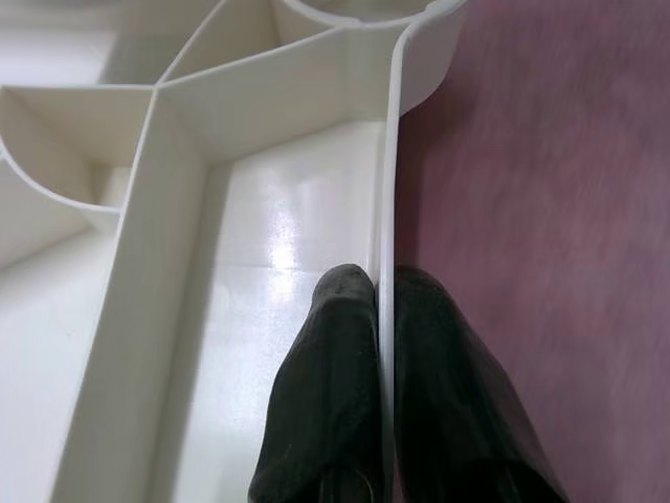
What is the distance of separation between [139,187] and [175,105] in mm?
31

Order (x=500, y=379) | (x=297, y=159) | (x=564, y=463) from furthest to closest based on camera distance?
(x=297, y=159), (x=564, y=463), (x=500, y=379)

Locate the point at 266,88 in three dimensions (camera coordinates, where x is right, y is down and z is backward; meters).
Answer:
(-0.022, -0.051, -0.132)

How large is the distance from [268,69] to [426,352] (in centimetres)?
10.1

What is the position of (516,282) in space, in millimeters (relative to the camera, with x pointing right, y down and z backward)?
(51, 9, -122)

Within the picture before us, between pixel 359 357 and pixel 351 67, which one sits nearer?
pixel 359 357

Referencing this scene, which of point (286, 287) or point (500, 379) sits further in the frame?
point (286, 287)

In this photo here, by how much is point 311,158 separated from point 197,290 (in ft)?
0.19

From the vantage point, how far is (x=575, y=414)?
10.6cm

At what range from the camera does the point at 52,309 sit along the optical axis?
148 mm

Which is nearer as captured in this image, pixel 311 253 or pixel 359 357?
pixel 359 357

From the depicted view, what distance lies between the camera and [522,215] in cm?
13.1

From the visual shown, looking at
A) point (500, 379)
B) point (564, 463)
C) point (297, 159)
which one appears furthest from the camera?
point (297, 159)

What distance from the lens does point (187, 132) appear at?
0.14 meters

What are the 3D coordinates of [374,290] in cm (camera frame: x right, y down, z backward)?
(0.7, 0.8, -8.4)

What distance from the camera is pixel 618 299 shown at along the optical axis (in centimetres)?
11.7

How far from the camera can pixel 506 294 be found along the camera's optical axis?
12.1 centimetres

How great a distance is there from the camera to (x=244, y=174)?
152mm

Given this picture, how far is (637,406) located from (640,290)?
0.103ft

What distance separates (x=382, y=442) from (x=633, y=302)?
0.304 feet

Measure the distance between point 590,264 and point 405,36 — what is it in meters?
0.08

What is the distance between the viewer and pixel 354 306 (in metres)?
0.07

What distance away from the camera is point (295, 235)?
13.7cm
